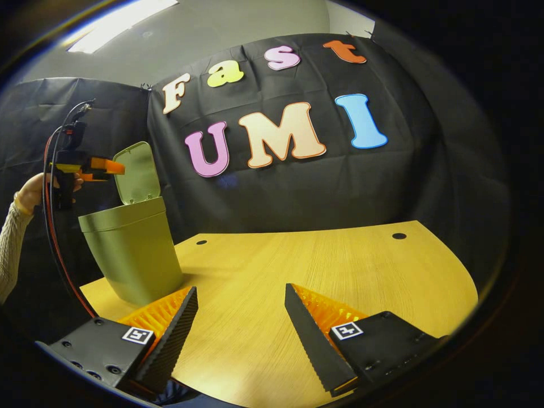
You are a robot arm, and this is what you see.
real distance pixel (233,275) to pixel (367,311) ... 34.3 centimetres.
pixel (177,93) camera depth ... 94.0 centimetres.
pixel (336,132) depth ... 68.4 centimetres.
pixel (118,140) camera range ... 80.9 centimetres.
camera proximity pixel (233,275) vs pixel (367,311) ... Pixel (367,311).
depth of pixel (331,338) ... 6.3 centimetres.
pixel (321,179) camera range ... 73.8 centimetres.
